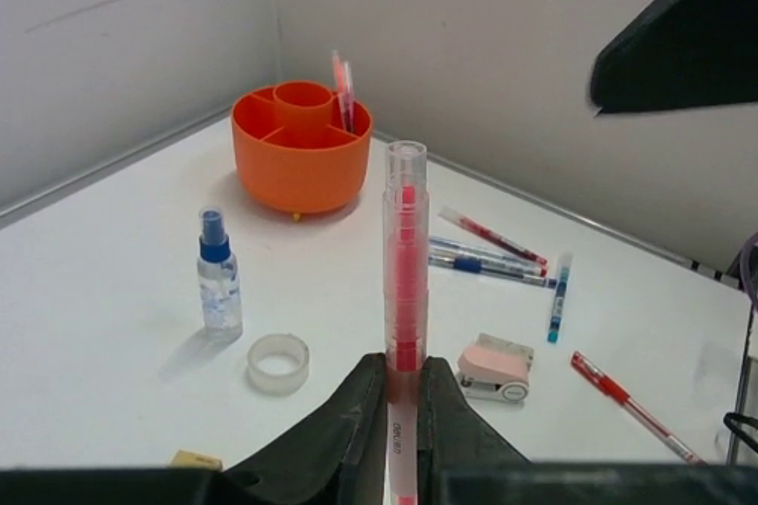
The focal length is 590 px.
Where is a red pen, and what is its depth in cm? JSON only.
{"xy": [608, 386], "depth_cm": 53.4}
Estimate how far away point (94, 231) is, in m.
0.59
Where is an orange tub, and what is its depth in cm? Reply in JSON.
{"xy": [303, 165], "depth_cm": 59.0}
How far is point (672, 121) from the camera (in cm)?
70.1
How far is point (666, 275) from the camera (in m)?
0.68
